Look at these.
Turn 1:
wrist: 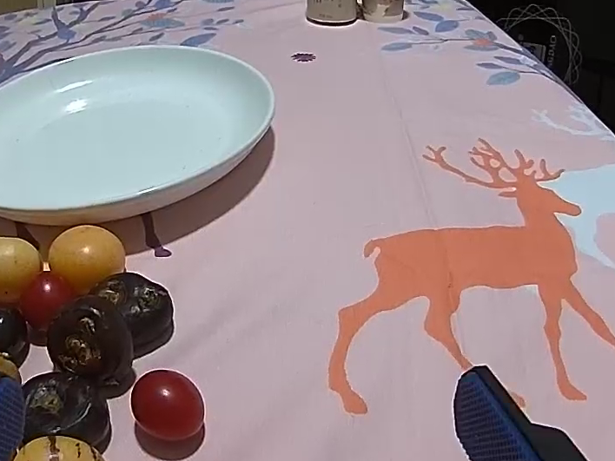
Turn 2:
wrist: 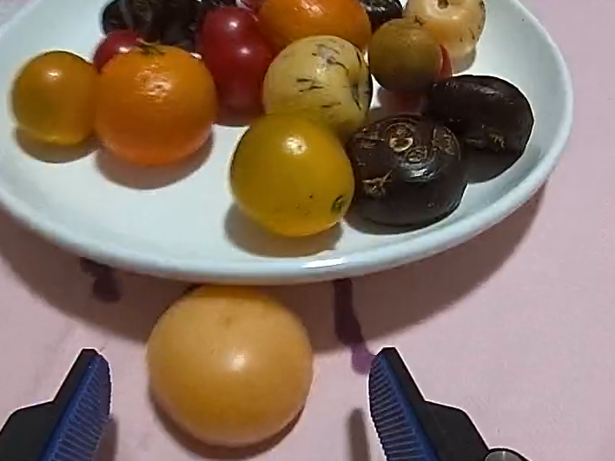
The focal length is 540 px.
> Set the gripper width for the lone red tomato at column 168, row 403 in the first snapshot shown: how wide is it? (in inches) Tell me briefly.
1.2in wide.
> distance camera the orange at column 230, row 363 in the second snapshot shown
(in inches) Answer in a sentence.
The depth is 4.8in.
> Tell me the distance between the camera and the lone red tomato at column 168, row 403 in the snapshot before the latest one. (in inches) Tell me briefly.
Looks like 8.0in.
